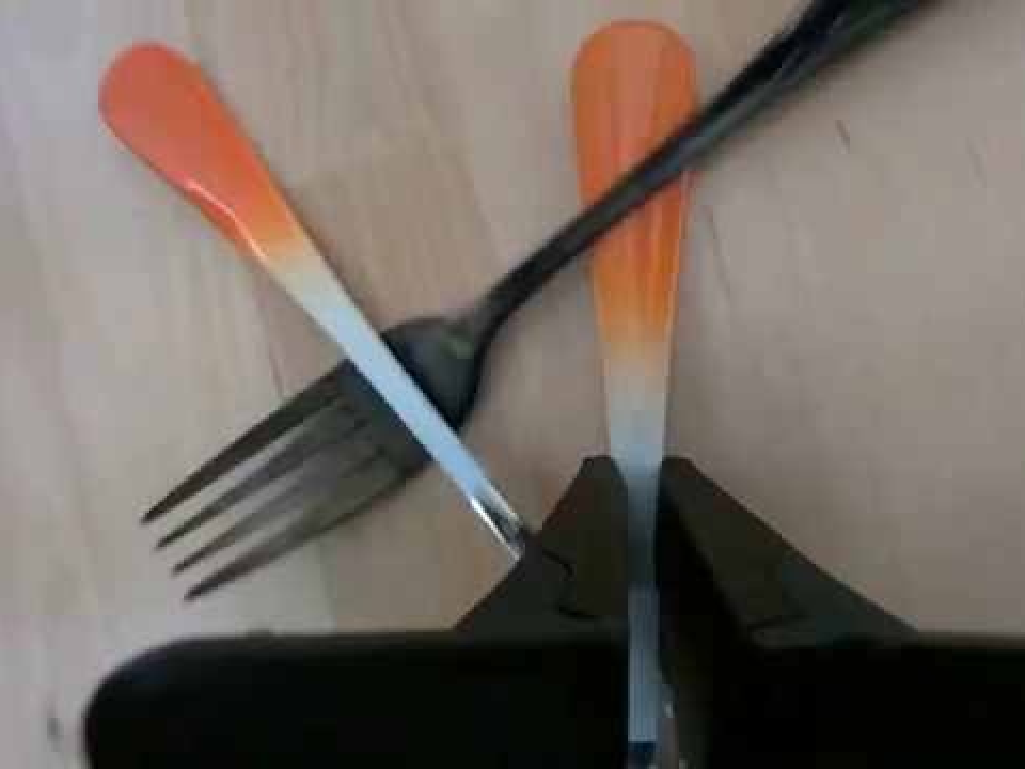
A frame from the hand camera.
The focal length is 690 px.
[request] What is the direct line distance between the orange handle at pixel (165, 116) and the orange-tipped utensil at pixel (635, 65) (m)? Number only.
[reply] 0.087
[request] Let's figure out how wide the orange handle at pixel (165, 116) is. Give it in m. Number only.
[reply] 0.016
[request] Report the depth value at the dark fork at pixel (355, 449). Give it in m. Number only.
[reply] 0.119
